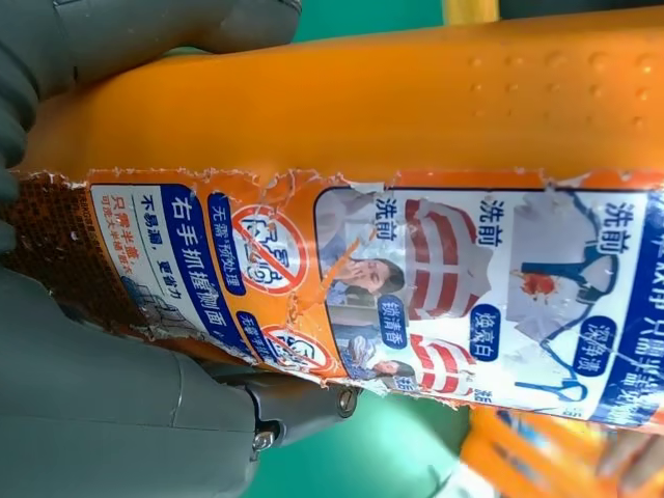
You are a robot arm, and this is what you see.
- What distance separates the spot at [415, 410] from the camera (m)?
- About 0.517m.
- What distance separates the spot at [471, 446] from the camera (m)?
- About 0.602m.
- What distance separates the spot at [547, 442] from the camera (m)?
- About 0.515m.
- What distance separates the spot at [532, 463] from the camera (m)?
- About 0.529m.
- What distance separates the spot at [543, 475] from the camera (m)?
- About 0.518m.
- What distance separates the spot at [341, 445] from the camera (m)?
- About 0.451m.
